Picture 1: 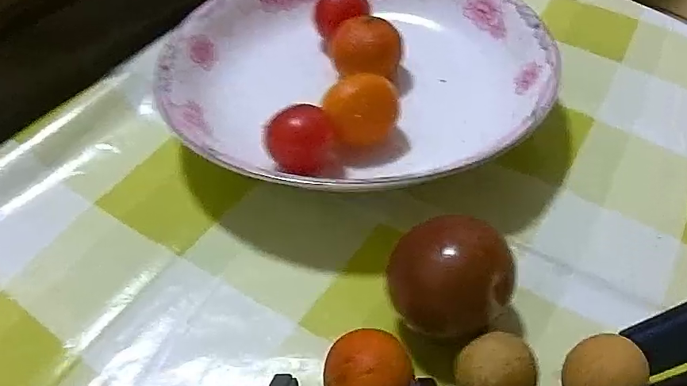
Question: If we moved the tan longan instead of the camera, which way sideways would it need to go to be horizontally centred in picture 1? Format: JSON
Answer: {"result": "left"}

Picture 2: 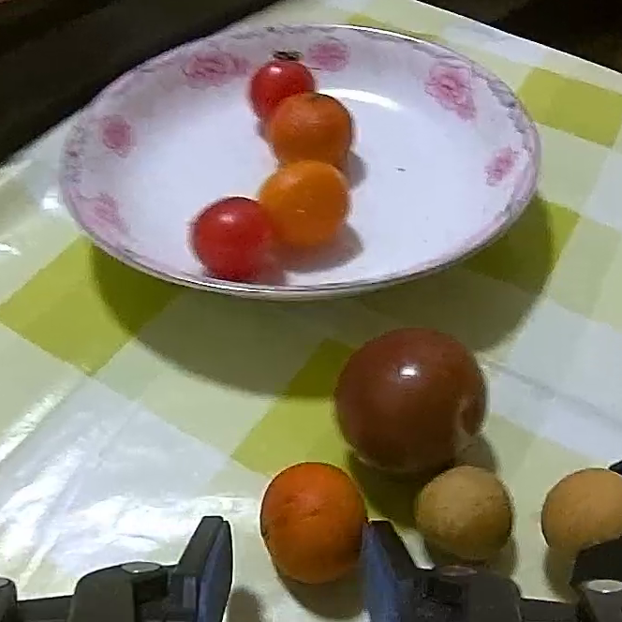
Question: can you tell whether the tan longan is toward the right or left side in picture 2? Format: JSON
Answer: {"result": "right"}

